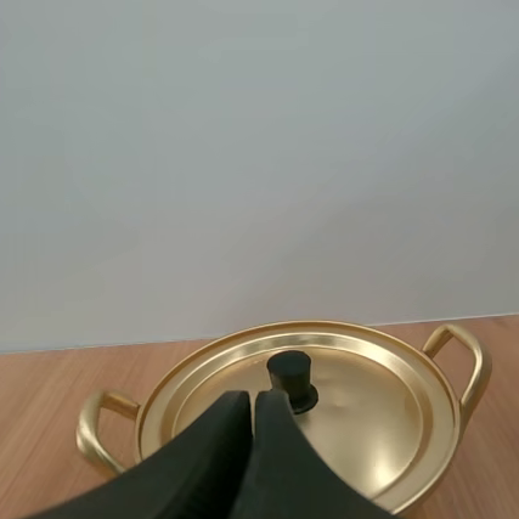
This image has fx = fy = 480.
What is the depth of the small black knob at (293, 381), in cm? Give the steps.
Actual span ~ 3.3 cm
Endpoints: (285, 352), (303, 413)
Apparent span = sqrt((303 - 285)**2 + (413 - 352)**2) = 64 px
Distance from the camera = focal length * actual span / apparent span = 480 * 3.3 / 64 = 24.8 cm
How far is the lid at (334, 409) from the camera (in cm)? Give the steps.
Actual span ~ 16.6 cm
Endpoints: (169, 373), (459, 437)
Apparent span = sqrt((459 - 169)**2 + (437 - 373)**2) = 297 px
Distance from the camera = focal length * actual span / apparent span = 480 * 16.6 / 297 = 26.8 cm
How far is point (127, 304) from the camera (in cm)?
42.9
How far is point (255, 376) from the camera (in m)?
0.287
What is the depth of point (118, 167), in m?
0.372
